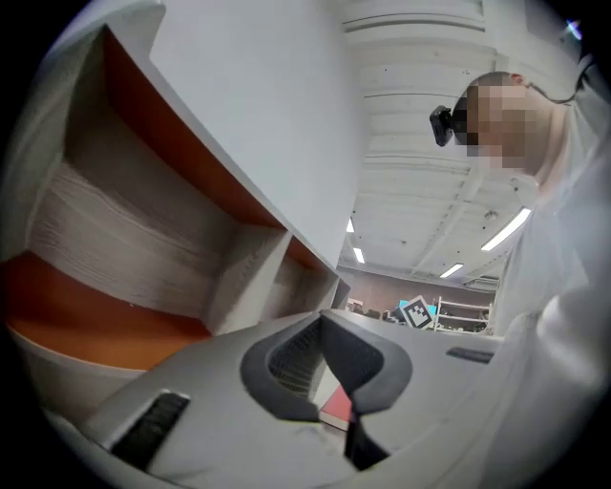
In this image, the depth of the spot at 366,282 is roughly 4.98m.
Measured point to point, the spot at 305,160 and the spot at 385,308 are 5.14m apart.
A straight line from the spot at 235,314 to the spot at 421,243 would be 3.72m long.
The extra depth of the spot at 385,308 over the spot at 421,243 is 1.38m.
